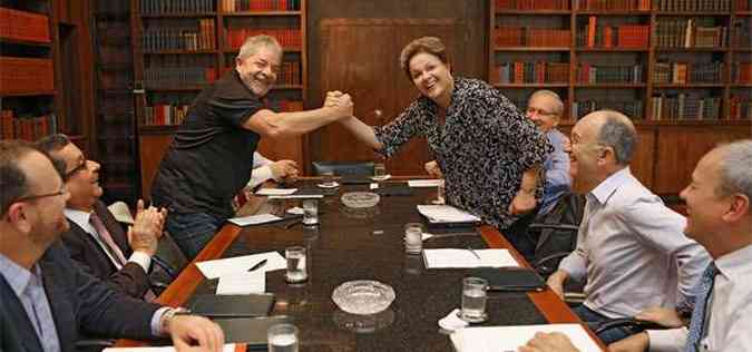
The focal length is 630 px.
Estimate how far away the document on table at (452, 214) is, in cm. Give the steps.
Edges: (416, 206), (480, 220)
True size ≈ 27.9 cm
Size in the image = √((480 − 416)² + (220 − 206)²) = 66 px
Depth = focal length × true size / size in the image = 630 × 27.9 / 66 = 266.3 cm
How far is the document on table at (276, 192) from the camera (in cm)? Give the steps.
Edges: (255, 192), (296, 191)
True size ≈ 22.3 cm
Size in the image = √((296 − 255)² + (192 − 191)²) = 41 px
Depth = focal length × true size / size in the image = 630 × 22.3 / 41 = 342.7 cm
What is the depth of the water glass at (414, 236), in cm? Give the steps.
Edges: (413, 222), (412, 254)
True size ≈ 10.9 cm
Size in the image = √((413 − 412)² + (254 − 222)²) = 32 px
Depth = focal length × true size / size in the image = 630 × 10.9 / 32 = 214.6 cm
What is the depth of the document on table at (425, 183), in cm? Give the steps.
Edges: (407, 183), (442, 183)
True size ≈ 21.0 cm
Size in the image = 442 − 407 = 35 px
Depth = focal length × true size / size in the image = 630 × 21.0 / 35 = 378.0 cm
